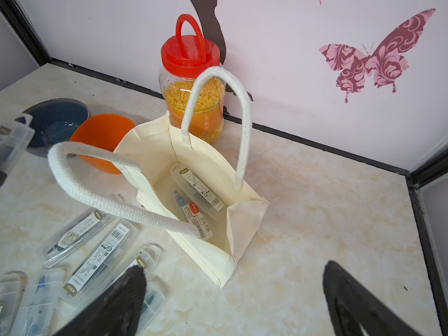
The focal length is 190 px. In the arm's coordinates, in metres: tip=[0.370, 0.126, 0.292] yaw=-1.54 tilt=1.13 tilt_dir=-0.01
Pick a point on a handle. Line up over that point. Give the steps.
Handle: at (58, 149)
Going straight down, the gripper lands at: (219, 312)
Gap right in the picture ≈ -0.149 m
Gap up in the picture ≈ 0.092 m
Picture right, in the arm's axes = (cos(yaw), sin(yaw)) = (cos(-1.54), sin(-1.54)) = (0.031, -1.000)
Picture up, in the arm's axes = (-sin(yaw), cos(yaw)) = (1.000, 0.031)
Move = gap right · picture right + gap up · picture up = -0.149 · (0.031, -1.000) + 0.092 · (1.000, 0.031) = (0.087, 0.152) m
Goal = tip + move = (0.370, 0.126) + (0.087, 0.152) = (0.457, 0.278) m
Distance to move = √(0.087² + 0.152²) = 0.175 m
Lined up before moving (within 0.02 m)? 0.175 ≥ 0.02, so no
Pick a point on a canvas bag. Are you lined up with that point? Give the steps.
Canvas bag: at (158, 145)
Going straight down, the gripper lands at: (219, 312)
Gap right in the picture ≈ -0.128 m
Gap up in the picture ≈ 0.226 m
Picture right, in the arm's axes = (cos(yaw), sin(yaw)) = (cos(-1.54), sin(-1.54)) = (0.031, -1.000)
Picture up, in the arm's axes = (-sin(yaw), cos(yaw)) = (1.000, 0.031)
Move = gap right · picture right + gap up · picture up = -0.128 · (0.031, -1.000) + 0.226 · (1.000, 0.031) = (0.222, 0.135) m
Goal = tip + move = (0.370, 0.126) + (0.222, 0.135) = (0.592, 0.261) m
Distance to move = √(0.222² + 0.135²) = 0.260 m
Lined up (within 0.02 m)? 0.260 ≥ 0.02, so no
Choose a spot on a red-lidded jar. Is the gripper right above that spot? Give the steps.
Red-lidded jar: at (190, 53)
Going straight down, the gripper lands at: (219, 312)
Gap right in the picture ≈ -0.078 m
Gap up in the picture ≈ 0.342 m
Picture right, in the arm's axes = (cos(yaw), sin(yaw)) = (cos(-1.54), sin(-1.54)) = (0.031, -1.000)
Picture up, in the arm's axes = (-sin(yaw), cos(yaw)) = (1.000, 0.031)
Move = gap right · picture right + gap up · picture up = -0.078 · (0.031, -1.000) + 0.342 · (1.000, 0.031) = (0.340, 0.089) m
Goal = tip + move = (0.370, 0.126) + (0.340, 0.089) = (0.710, 0.215) m
Distance to move = √(0.340² + 0.089²) = 0.351 m
Lined up (within 0.02 m)? 0.351 ≥ 0.02, so no
